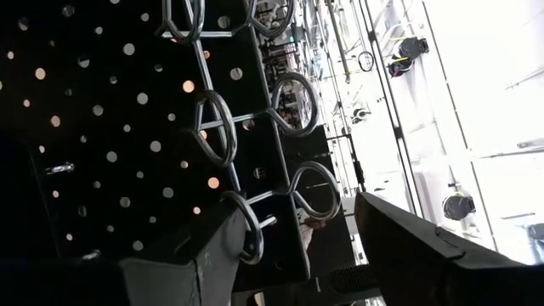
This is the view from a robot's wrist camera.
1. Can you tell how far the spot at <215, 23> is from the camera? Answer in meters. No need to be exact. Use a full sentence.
In camera coordinates, the spot at <215, 23> has a depth of 0.14 m.
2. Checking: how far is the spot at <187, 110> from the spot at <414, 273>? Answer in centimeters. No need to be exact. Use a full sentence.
A string stretched from the spot at <187, 110> to the spot at <414, 273> would measure 13 cm.
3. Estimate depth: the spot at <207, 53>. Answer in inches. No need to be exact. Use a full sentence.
The camera is separated from the spot at <207, 53> by 6 in.
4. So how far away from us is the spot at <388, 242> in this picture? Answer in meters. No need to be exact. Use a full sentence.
The distance from the camera to the spot at <388, 242> is 0.08 m.
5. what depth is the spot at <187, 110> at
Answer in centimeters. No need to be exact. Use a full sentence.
Relative to the camera, the spot at <187, 110> sits at a depth of 15 cm.
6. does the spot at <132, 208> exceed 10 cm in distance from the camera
Yes.
